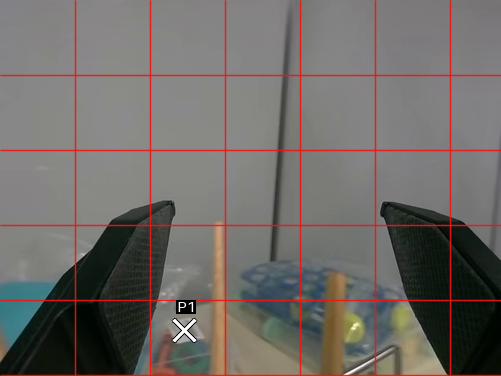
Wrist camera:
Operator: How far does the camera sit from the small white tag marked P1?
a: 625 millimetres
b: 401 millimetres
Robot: b
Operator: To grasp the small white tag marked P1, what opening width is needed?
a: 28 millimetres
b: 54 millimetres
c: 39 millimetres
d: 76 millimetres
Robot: c
